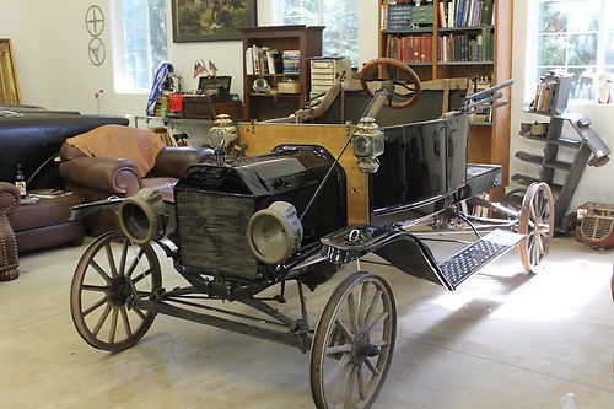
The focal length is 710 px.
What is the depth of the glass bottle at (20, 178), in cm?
599.6
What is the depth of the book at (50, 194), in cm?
604.7
